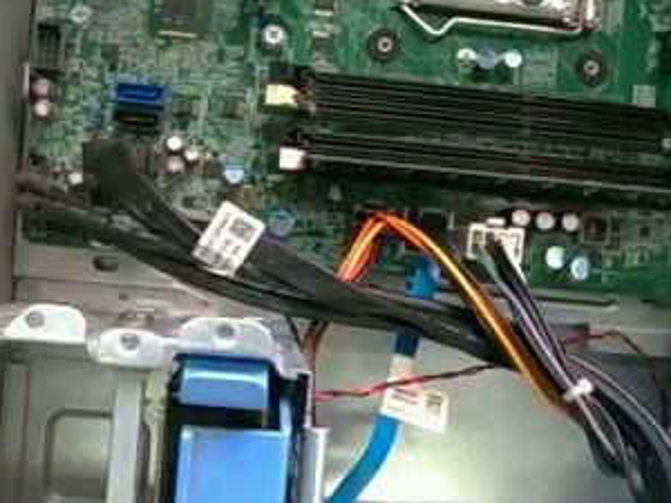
The camera depth at point (x=3, y=372) is 31 centimeters.
Point (x=180, y=372) has a depth from the camera of 17 centimeters.
In the real scene, point (x=7, y=81) and point (x=16, y=437) are separated by 13 centimeters, point to point.
Between point (x=142, y=90) and point (x=180, y=372), the distance is 16 centimeters.
Comparing point (x=16, y=437) with point (x=148, y=238), the object at greater depth is point (x=16, y=437).
